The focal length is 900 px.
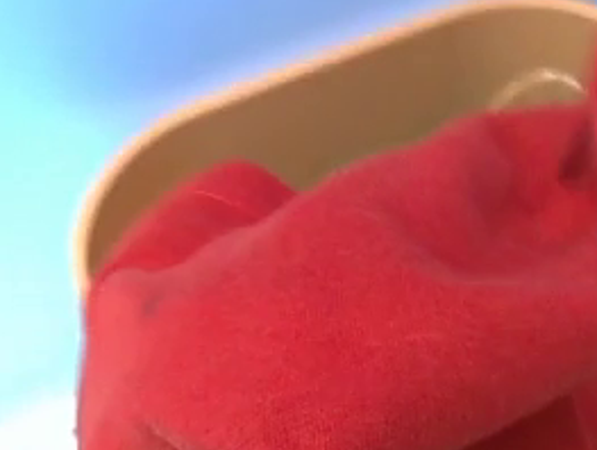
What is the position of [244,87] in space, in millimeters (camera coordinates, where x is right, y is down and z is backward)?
(-25, -63, -433)

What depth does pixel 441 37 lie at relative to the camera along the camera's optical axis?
435mm

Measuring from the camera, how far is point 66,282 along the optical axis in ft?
1.650

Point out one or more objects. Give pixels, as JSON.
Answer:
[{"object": "bunched red t-shirt", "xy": [418, 339]}]

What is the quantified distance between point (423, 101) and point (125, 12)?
15.5 centimetres

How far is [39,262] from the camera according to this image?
19.06 inches

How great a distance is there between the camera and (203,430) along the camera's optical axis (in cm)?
11.9

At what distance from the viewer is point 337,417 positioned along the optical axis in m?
0.115

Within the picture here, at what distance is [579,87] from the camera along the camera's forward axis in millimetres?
434

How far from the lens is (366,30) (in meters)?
0.436

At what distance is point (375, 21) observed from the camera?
43.3cm

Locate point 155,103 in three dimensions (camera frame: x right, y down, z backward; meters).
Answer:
(-0.066, -0.055, -0.429)
